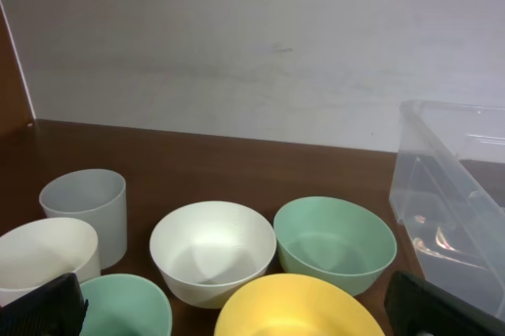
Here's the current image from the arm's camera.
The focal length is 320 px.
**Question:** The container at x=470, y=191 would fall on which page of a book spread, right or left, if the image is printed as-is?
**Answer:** right

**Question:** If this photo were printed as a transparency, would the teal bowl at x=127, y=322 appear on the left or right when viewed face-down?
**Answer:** right

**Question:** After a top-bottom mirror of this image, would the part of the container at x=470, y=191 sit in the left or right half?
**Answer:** right

